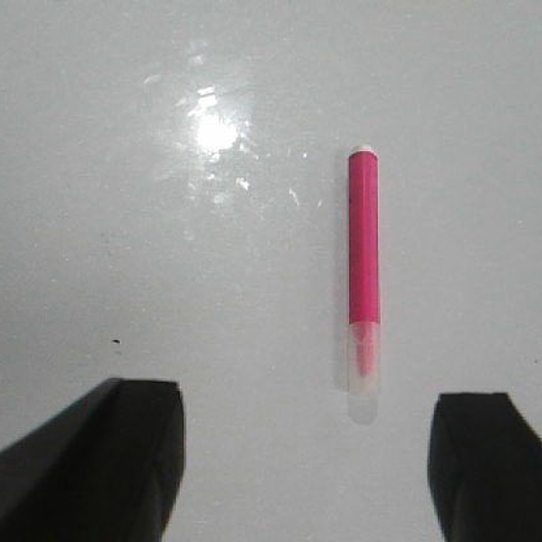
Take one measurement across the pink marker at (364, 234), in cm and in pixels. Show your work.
Actual size ≈ 12.9 cm
Edge pixels: (364, 145), (364, 394)
Size in the image = 394 - 145 = 249 px
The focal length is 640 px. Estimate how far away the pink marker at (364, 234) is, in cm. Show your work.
Depth = focal length * actual size / size in the image = 640 * 12.9 / 249 = 33.2 cm
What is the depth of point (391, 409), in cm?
31.6
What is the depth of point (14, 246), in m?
0.315
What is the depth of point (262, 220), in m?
0.335
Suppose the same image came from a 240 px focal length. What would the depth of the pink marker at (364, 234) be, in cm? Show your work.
Depth = focal length * actual size / size in the image = 240 * 12.9 / 249 = 12.4 cm
